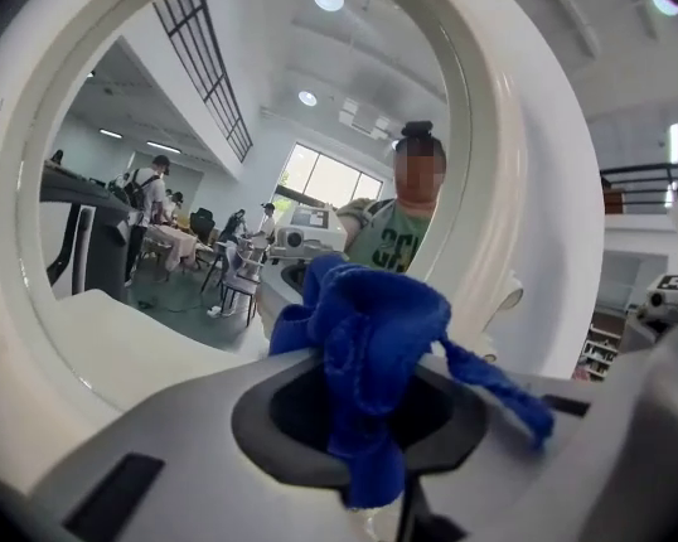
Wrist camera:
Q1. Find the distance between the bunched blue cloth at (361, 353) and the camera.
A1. 0.088 m

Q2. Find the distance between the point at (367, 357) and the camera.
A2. 0.086 m

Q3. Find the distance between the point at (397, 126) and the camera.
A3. 4.078 m

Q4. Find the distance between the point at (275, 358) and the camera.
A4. 0.089 m

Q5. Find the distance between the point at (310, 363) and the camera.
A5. 0.087 m

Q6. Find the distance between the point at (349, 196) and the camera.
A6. 5.723 m

